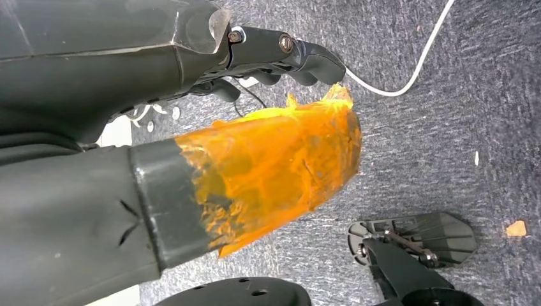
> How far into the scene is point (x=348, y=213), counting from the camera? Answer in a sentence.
In this image, the depth of point (x=348, y=213) is roughly 631 mm.
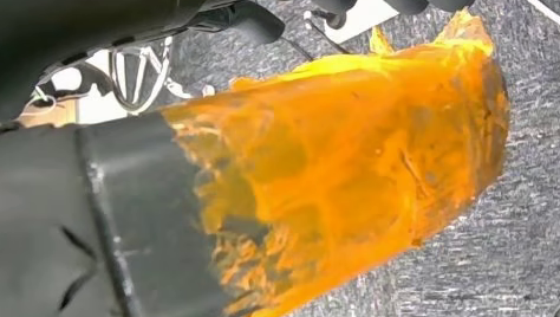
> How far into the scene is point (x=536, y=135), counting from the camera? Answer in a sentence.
In this image, the depth of point (x=536, y=135) is roughly 568 mm.
